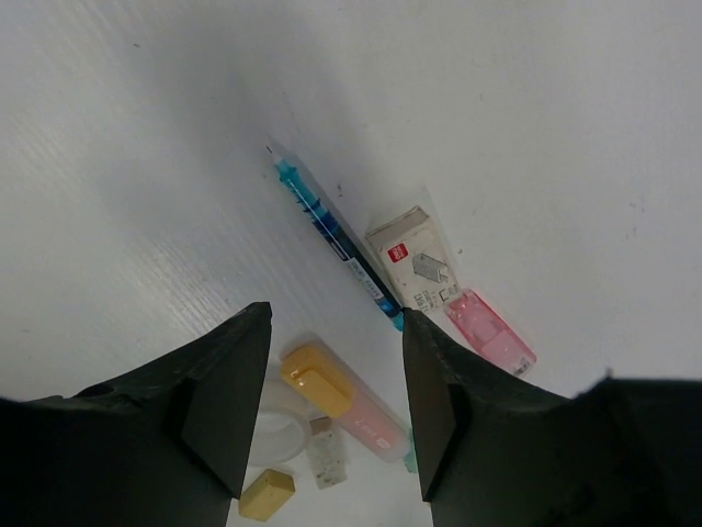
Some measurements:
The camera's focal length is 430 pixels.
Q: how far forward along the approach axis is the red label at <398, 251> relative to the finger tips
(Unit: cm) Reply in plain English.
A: The along-axis distance from the fingertips to the red label at <398, 251> works out to 5.2 cm.
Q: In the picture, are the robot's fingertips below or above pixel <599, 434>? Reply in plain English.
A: The robot's fingertips appear above pixel <599, 434> in the picture.
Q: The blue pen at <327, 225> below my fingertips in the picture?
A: No.
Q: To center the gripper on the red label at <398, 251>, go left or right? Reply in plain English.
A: In this image, the red label at <398, 251> sits on the gripper's right.
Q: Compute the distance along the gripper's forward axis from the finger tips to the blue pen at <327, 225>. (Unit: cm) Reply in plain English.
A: The forward distance from the fingertips along the approach axis to the blue pen at <327, 225> is 5.7 cm.
